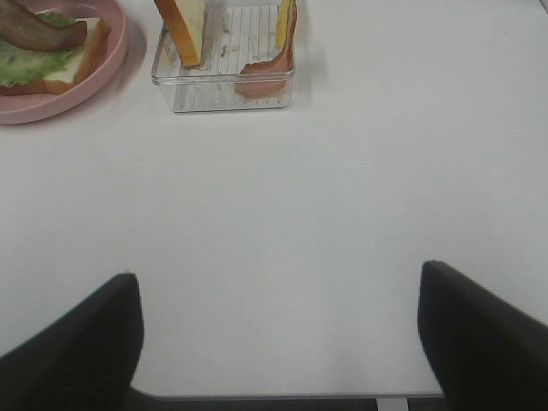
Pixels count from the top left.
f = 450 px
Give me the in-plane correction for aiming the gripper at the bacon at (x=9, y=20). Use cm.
left by 24.3 centimeters / up by 6.0 centimeters
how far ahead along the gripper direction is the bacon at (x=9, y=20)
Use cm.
36.7 centimeters
